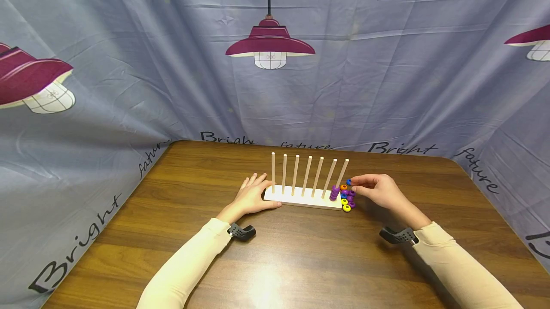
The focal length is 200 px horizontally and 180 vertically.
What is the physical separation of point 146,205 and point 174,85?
37.3 cm

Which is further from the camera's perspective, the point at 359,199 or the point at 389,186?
the point at 359,199

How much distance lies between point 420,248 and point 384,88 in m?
0.41

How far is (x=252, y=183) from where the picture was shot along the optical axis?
22.71 inches

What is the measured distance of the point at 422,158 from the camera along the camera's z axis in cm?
69.0

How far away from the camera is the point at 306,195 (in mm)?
554

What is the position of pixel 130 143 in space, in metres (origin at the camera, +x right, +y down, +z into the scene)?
(-0.387, -0.034, 0.558)

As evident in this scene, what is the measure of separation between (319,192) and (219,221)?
0.909ft

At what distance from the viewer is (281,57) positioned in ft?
1.57

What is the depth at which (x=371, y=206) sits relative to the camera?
1.804 feet

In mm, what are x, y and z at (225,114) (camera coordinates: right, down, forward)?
(-143, -140, 640)

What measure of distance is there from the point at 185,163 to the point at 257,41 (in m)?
0.46

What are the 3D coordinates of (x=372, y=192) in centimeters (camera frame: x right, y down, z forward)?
(23.7, 9.6, 46.5)

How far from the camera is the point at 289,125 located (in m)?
0.65

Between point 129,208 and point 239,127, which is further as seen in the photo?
point 239,127

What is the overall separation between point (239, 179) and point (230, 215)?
0.17 meters

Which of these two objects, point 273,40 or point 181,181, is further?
point 181,181

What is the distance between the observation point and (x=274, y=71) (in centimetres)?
50.9

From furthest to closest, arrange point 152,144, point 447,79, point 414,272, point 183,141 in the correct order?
point 183,141, point 152,144, point 447,79, point 414,272

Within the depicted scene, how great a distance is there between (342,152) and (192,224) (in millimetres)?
553

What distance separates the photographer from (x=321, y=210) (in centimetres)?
53.4

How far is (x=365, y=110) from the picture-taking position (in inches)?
22.87

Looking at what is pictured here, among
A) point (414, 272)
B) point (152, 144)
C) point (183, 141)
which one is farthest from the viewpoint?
point (183, 141)
